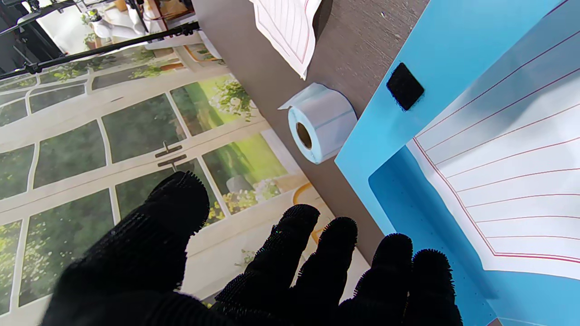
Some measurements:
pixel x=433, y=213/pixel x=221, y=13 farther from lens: pixel x=221, y=13
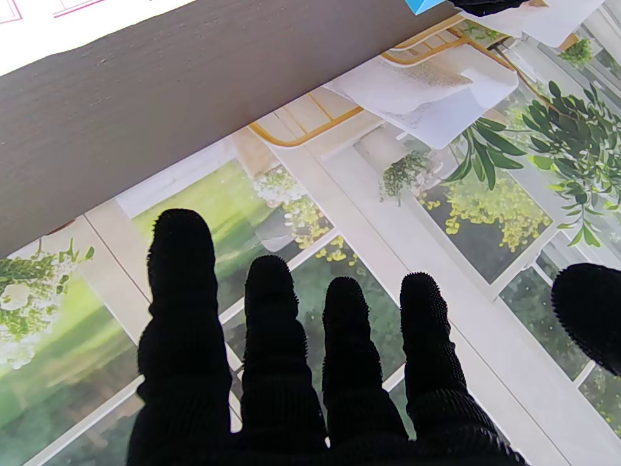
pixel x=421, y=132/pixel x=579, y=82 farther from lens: pixel x=579, y=82
